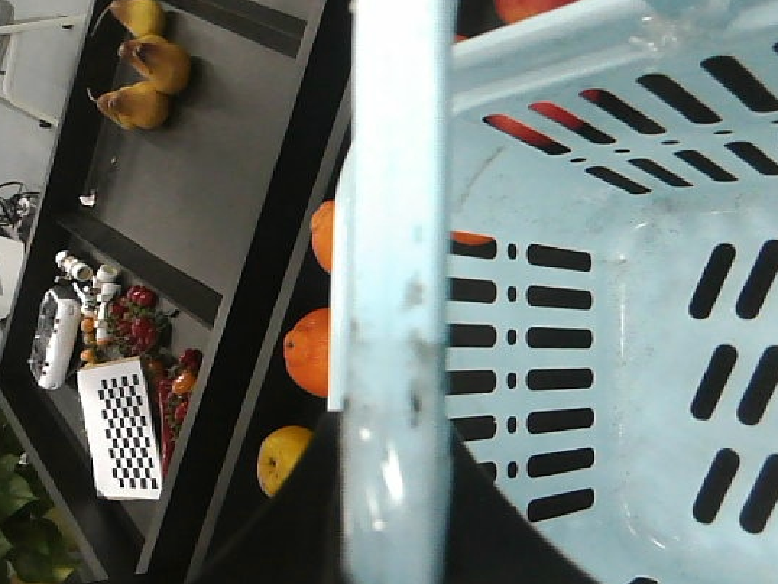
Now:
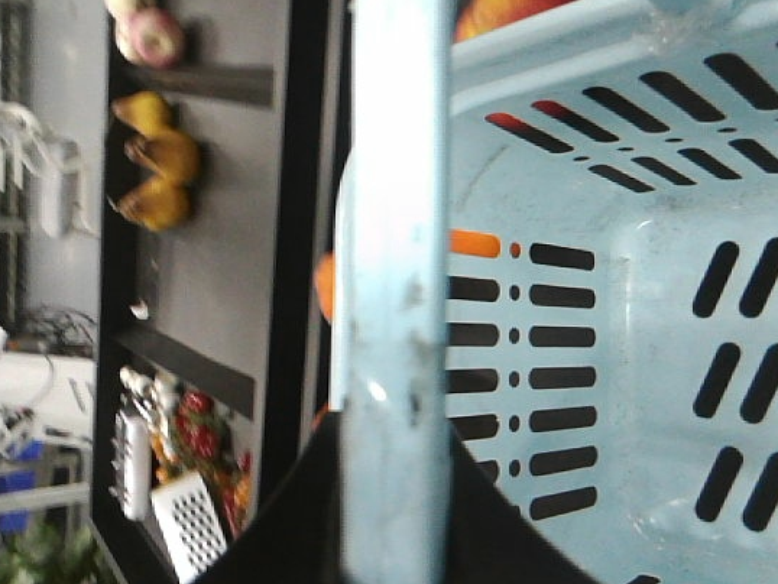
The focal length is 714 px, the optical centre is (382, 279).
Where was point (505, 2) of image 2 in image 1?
hidden
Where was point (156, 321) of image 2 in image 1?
[105, 213]
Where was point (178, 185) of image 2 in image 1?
[162, 93]
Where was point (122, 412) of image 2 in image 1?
[52, 291]
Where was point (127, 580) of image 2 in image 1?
[34, 445]
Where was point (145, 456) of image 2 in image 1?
[71, 334]
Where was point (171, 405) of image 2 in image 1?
[110, 293]
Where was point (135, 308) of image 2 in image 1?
[83, 197]
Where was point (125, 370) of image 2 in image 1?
[62, 252]
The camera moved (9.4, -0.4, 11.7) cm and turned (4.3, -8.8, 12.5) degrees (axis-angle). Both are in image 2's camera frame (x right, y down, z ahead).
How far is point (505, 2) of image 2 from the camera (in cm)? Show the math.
In image 1: hidden, so can't triangulate
Estimated depth ≈ 45.7 cm
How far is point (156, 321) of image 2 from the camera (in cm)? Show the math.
In image 1: (105, 213)
Lens distortion: small
With the camera's turn undone = (105, 213) rotated by (-4.3, 8.8, -12.5) degrees = (223, 315)
Parallax in x = 223 - 156 = 67 px
Pixels from centre = 223 - 382 = -159 px
Depth = (focal length × move right - pixels from centre × move ahead) / parallax = (714 × 9.4 - (-159) × 11.7) / 67 = (6711.6 - (-1860.3)) / 67 = 8571.9 / 67 = 127.9 cm
